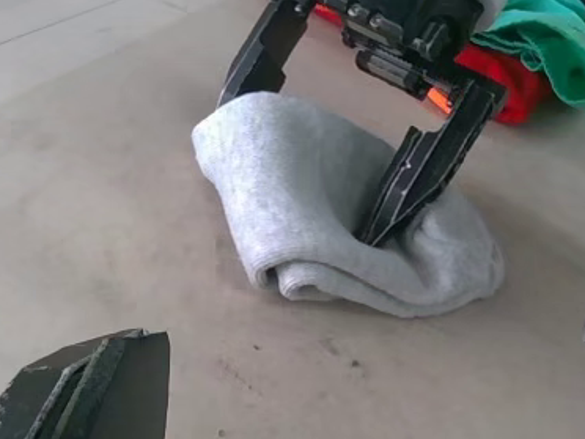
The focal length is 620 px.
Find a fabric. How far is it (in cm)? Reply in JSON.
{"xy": [293, 172], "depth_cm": 21.2}
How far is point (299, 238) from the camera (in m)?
0.20
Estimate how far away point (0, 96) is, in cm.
23.9
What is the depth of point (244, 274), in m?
0.21
